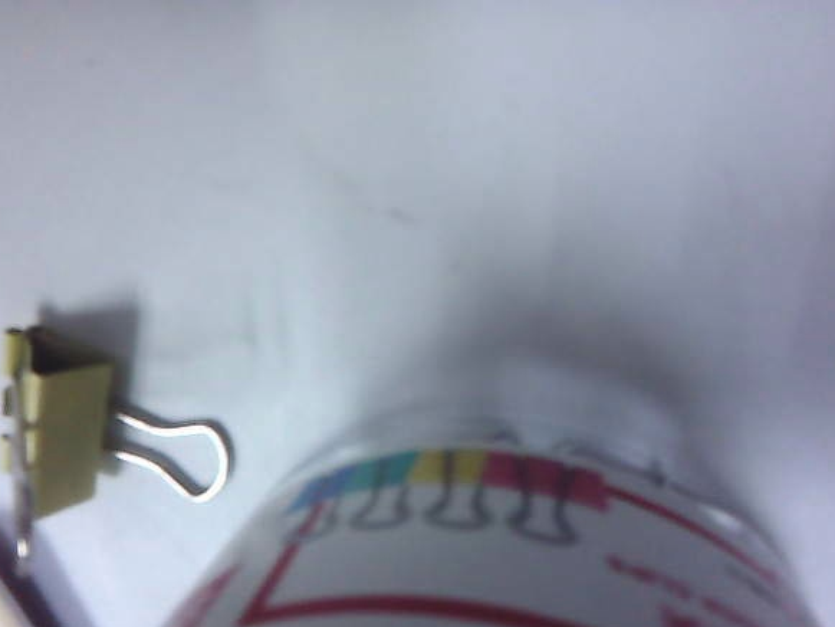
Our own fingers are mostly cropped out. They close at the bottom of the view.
How far must the jaws travel forward to reach the level of the clip seen at 58,394? (in cm) 1.3
Which side would I find the clip seen at 58,394 on relative to my fingers, left or right? left
Determine the vertical component, in the gripper camera image, of the clip seen at 58,394's offset from the gripper's pointing line. (in cm) Positive means down. -2.8
